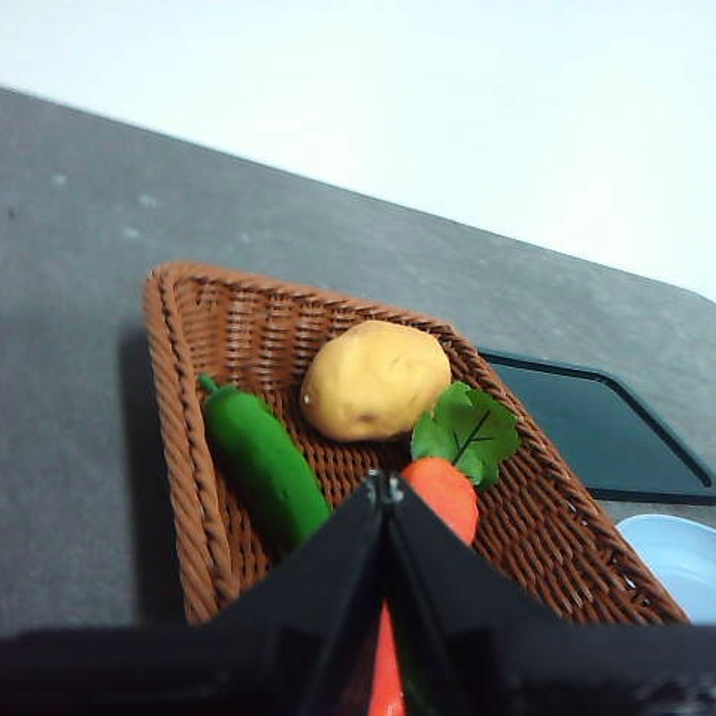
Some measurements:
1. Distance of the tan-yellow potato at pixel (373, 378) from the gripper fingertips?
199 millimeters
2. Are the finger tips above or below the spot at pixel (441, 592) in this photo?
above
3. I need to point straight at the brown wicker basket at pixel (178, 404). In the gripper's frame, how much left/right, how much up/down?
75 millimeters to the left and 30 millimeters down
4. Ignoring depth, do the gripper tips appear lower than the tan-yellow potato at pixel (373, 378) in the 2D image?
yes
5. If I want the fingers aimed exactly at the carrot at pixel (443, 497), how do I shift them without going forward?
26 millimeters to the right and 87 millimeters down
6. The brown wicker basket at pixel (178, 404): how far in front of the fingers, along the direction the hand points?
110 millimeters
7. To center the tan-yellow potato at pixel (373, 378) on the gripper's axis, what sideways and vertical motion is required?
5 millimeters to the left and 53 millimeters down
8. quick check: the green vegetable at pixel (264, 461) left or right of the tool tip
left
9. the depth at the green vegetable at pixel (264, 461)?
281 millimeters
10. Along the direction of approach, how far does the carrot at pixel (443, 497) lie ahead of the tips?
138 millimeters
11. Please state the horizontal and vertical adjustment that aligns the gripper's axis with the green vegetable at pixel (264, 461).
50 millimeters to the left and 67 millimeters down
